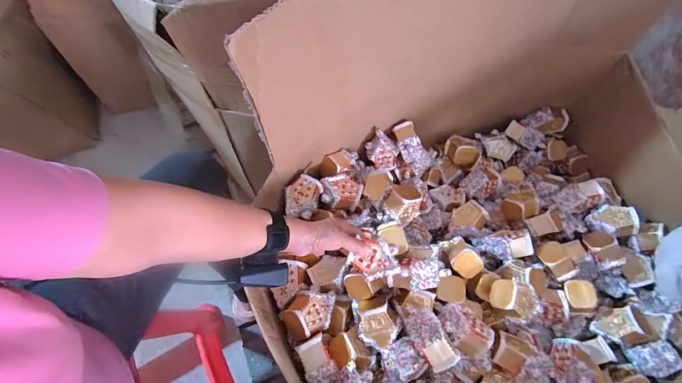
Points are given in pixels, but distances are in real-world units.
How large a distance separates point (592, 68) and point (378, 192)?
0.57 m

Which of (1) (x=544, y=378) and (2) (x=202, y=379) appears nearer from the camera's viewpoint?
(1) (x=544, y=378)

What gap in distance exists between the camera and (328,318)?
1.771 ft

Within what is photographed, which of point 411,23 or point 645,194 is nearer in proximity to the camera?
point 411,23

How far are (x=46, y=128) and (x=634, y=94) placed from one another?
1731 millimetres

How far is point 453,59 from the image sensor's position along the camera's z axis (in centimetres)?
66.0

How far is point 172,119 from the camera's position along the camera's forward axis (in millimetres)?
1234

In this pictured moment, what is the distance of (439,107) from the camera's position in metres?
0.76

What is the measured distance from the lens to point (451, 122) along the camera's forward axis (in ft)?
2.67

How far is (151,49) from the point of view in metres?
0.55

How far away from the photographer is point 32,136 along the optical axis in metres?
1.12

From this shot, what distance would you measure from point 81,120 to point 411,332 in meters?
1.34

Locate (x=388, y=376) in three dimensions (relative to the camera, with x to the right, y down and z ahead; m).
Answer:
(0.075, 0.293, 0.505)

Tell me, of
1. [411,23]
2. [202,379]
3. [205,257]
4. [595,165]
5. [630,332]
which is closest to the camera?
[205,257]

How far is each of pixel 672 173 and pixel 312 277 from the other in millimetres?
773

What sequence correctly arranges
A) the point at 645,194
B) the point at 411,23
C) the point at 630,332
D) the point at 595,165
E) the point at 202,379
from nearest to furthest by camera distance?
the point at 411,23
the point at 630,332
the point at 645,194
the point at 595,165
the point at 202,379

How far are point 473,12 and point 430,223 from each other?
433 millimetres

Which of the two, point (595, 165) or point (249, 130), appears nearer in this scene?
point (249, 130)

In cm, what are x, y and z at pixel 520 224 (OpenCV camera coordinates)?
(39.6, 7.4, 70.4)

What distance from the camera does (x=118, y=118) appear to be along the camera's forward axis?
124.5 cm

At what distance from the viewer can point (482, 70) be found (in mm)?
719

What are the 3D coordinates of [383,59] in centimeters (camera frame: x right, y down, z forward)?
(7.6, -23.5, 56.7)

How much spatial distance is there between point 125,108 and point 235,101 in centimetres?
94.7
